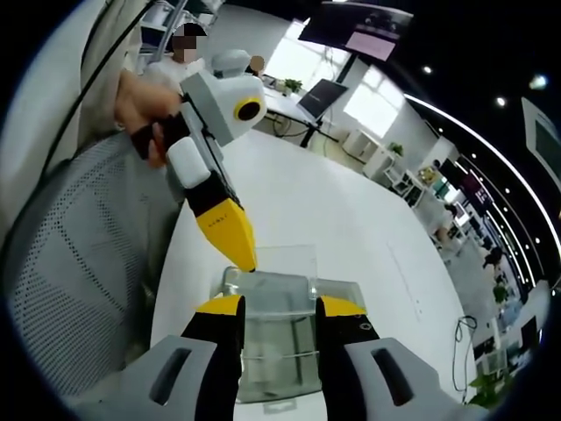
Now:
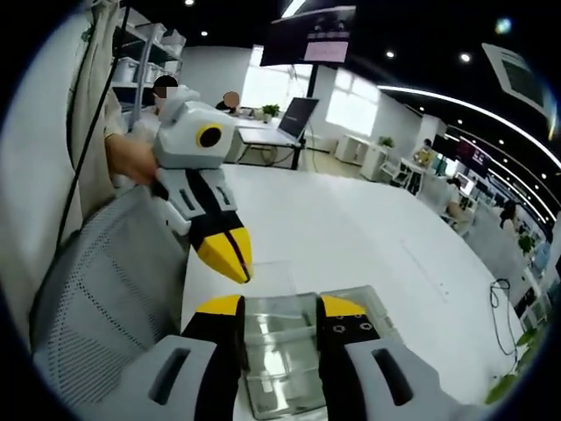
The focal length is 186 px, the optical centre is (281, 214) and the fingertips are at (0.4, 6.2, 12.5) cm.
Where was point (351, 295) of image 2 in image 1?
[337, 288]
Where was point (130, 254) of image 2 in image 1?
[119, 196]
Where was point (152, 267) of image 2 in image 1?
[141, 213]
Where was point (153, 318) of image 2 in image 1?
[131, 271]
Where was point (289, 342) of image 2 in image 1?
[269, 323]
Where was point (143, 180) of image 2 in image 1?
[145, 122]
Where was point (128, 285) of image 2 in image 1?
[110, 230]
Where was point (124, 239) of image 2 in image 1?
[117, 178]
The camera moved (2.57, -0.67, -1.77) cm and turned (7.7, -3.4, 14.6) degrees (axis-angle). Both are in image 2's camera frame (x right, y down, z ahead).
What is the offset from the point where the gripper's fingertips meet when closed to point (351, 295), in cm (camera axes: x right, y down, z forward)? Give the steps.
In image 1: (337, 288)
Lens distortion: too large to triangulate
Depth ≈ 27.3 cm
Right of the camera ≈ 11.8 cm
Down from the camera ≈ 13.4 cm
Offset = (right, down, depth) − fingertips = (11.8, 13.4, 27.3) − (0.4, 6.2, 12.5) = (11.4, 7.2, 14.8) cm
Between the fingers? no
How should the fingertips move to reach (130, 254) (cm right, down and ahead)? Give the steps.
In image 1: (119, 196)
Lens distortion: too large to triangulate
Depth ≈ 18.8 cm
Right of the camera ≈ -20.7 cm
Down from the camera ≈ 5.5 cm
Offset = (right, down, depth) − fingertips = (-20.7, 5.5, 18.8) − (0.4, 6.2, 12.5) = (-21.1, -0.7, 6.3) cm
Between the fingers? no
